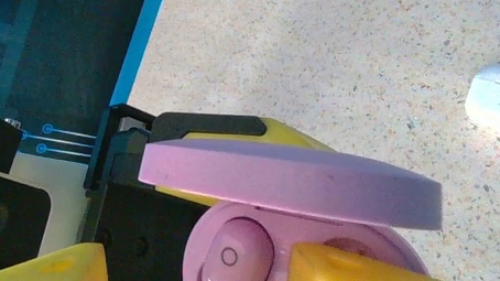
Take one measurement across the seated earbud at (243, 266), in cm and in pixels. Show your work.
True size: about 1.5 cm
Opposite edges: (208, 253), (268, 276)
Size in pixels = sqrt((268 - 208)^2 + (276 - 253)^2) = 64 px
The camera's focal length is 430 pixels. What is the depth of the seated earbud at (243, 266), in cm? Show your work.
Depth = focal length * true size / size in pixels = 430 * 1.5 / 64 = 10.1 cm
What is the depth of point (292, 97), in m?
0.460
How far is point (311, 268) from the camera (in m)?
0.078
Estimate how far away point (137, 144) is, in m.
0.144
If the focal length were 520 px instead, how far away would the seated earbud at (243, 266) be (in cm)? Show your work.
Depth = focal length * true size / size in pixels = 520 * 1.5 / 64 = 12.2 cm
